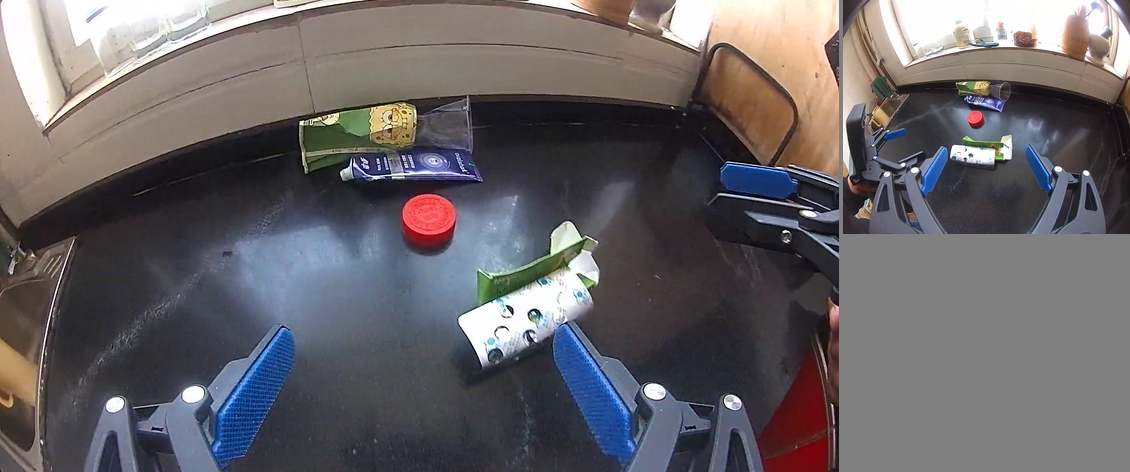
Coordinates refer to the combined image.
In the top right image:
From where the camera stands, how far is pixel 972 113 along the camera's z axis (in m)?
0.354

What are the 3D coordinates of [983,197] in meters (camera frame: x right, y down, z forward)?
(-0.009, 0.187, 0.211)

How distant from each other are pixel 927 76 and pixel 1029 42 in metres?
0.511

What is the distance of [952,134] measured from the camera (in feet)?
1.109

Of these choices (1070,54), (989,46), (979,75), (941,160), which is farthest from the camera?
(979,75)

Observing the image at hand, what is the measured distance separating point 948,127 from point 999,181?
237mm

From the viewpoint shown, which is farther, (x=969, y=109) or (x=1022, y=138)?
(x=969, y=109)

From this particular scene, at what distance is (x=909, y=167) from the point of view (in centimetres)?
12.1

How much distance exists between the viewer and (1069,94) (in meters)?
0.307

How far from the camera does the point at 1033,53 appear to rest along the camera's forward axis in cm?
27.0

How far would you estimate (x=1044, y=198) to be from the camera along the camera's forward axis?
0.179 m

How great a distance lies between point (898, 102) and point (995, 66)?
672 millimetres

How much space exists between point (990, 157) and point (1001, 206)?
0.412 ft

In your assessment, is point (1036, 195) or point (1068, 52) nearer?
point (1036, 195)

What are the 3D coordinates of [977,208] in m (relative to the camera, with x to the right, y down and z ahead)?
(-0.023, 0.213, 0.194)

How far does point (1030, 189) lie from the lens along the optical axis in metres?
0.203

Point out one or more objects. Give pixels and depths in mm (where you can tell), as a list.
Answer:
- lid [975, 117]: 344 mm
- roll [972, 156]: 247 mm
- sink [889, 106]
- window sill [1004, 47]

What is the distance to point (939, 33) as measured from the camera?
364mm
